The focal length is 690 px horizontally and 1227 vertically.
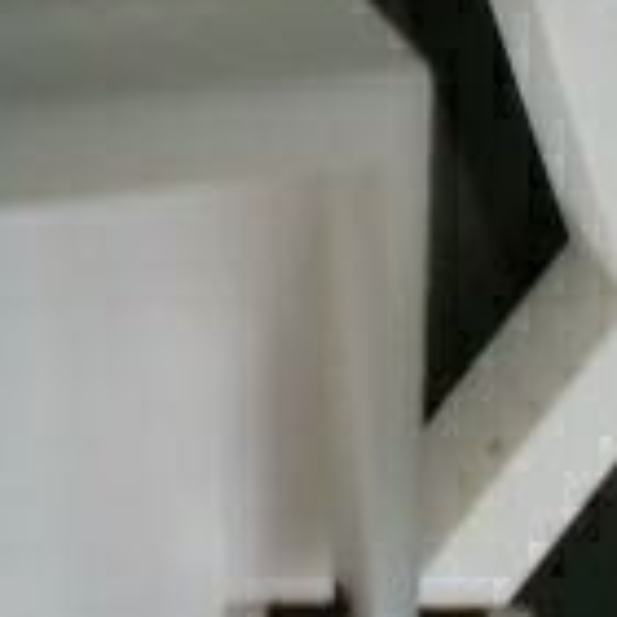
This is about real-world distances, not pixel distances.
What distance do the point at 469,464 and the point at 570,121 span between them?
5.6 cm

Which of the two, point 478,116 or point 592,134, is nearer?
point 592,134

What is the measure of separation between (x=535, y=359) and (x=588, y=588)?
6.7cm

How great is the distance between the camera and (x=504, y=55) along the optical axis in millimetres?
182

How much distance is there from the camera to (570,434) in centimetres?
17.5

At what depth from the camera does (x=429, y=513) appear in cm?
18.3

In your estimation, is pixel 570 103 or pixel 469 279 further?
pixel 469 279

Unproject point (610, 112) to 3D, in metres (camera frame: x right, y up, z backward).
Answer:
(0.069, 0.025, -0.157)

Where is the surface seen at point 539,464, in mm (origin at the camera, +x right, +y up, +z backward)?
(58, -22, -175)

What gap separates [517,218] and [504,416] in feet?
0.11

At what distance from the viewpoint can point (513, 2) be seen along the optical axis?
162mm

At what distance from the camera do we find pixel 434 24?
17.8cm

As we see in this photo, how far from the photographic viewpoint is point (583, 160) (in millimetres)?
160

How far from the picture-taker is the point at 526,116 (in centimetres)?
18.7

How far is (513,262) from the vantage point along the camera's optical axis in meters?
0.20

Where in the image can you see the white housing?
(90, 288)
